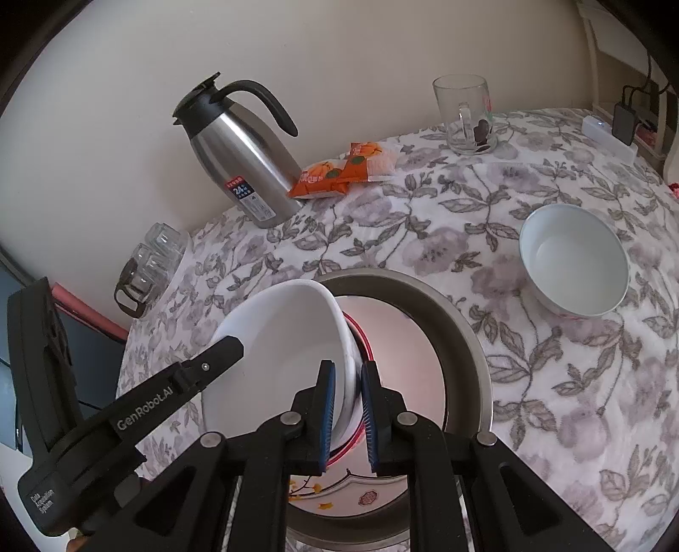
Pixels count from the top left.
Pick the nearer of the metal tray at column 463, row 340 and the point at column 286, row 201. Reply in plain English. Going with the metal tray at column 463, row 340.
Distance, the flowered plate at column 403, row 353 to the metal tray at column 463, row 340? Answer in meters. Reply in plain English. Close to 0.043 meters.
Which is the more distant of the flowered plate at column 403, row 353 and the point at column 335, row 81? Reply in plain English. Farther: the point at column 335, row 81
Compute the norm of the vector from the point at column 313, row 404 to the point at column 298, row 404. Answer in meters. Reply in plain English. roughly 0.008 meters
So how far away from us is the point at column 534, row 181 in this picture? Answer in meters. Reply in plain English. About 0.247 meters.
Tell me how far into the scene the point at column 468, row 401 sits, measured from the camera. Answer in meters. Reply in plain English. Around 0.140 meters.
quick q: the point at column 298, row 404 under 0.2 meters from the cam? Yes.
